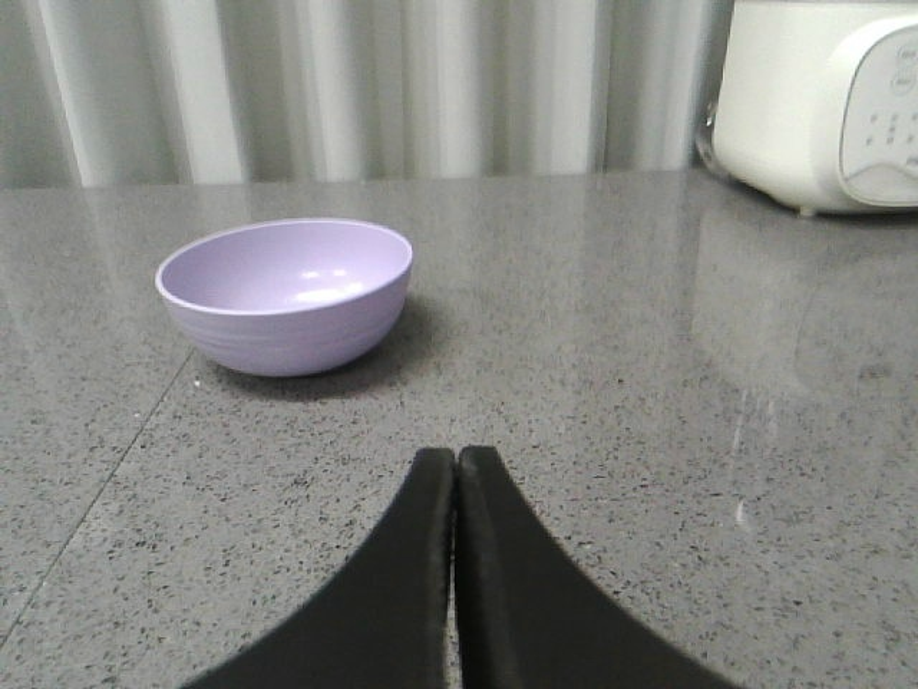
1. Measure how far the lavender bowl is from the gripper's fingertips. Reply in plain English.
From the end effector fingertips to the lavender bowl it is 334 mm.
